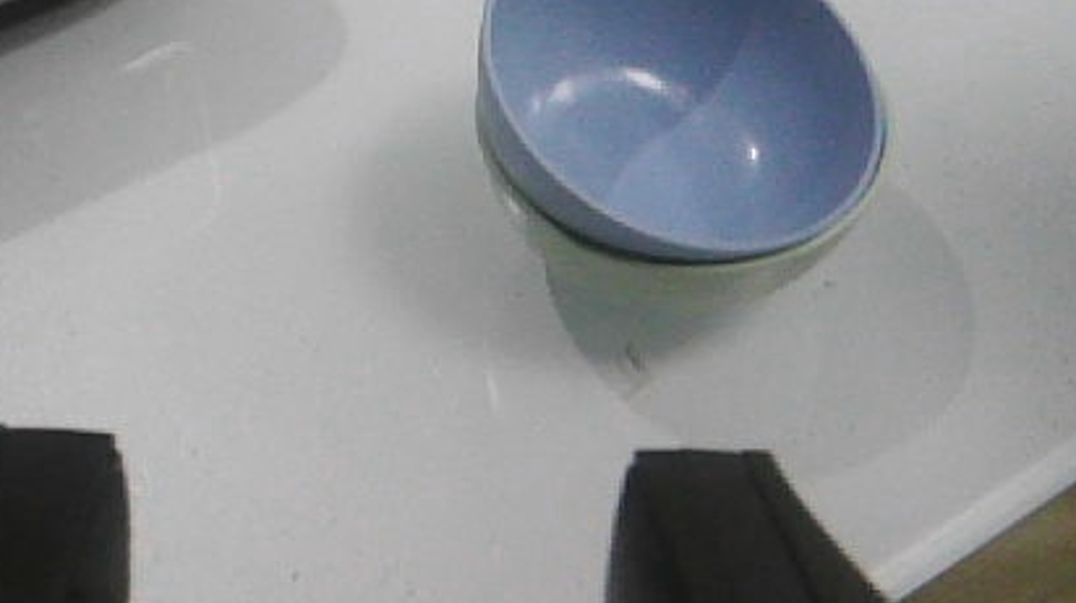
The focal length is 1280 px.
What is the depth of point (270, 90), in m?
0.520
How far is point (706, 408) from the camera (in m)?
0.416
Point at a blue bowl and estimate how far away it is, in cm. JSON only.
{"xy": [677, 100], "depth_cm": 47.9}
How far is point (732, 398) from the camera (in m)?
0.417
